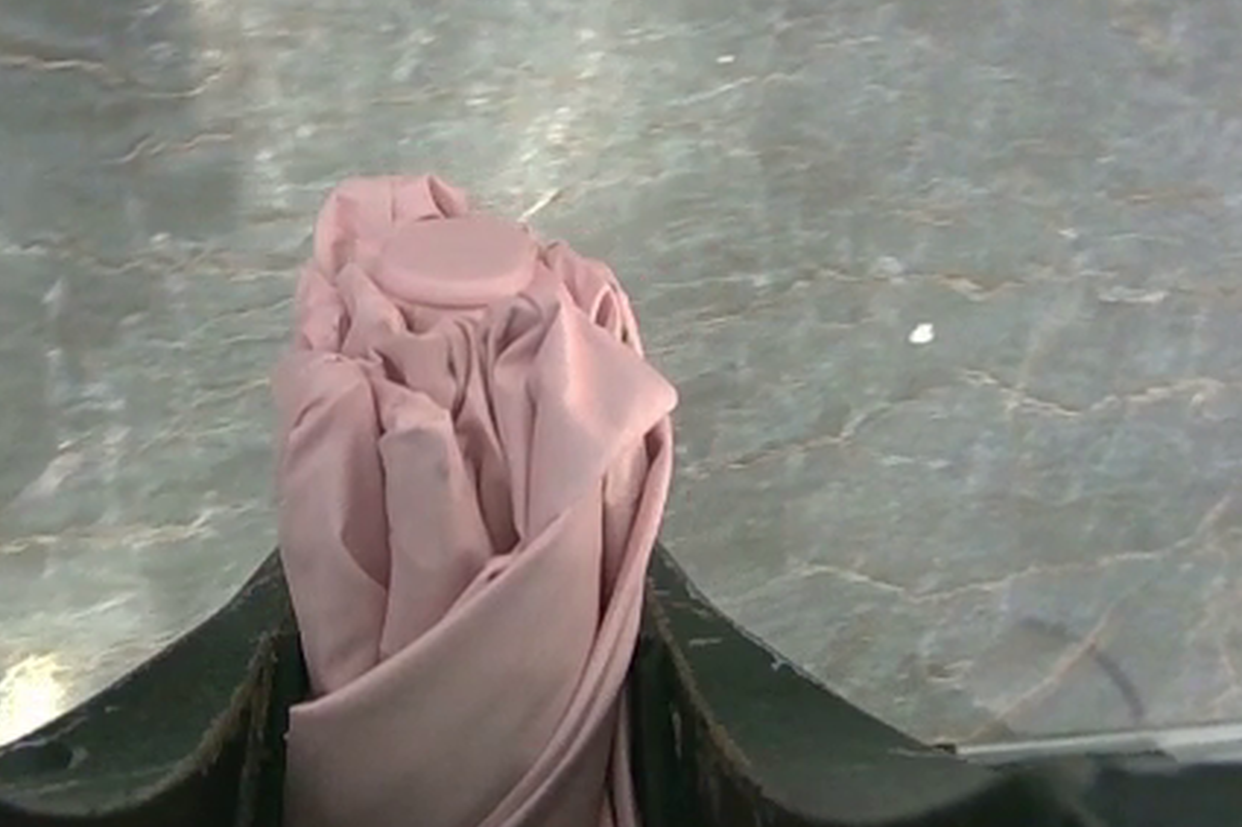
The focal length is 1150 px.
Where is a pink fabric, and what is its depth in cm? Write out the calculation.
Pixel: (471, 477)
Edges: (303, 642), (636, 636)
Size in the image = sqrt((636 - 303)**2 + (642 - 636)**2) = 333 px
Real size ~ 2.7 cm
Depth = focal length * real size / size in the image = 1150 * 2.7 / 333 = 9.3 cm
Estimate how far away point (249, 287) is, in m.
0.217
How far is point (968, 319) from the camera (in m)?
0.321
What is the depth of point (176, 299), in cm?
21.1
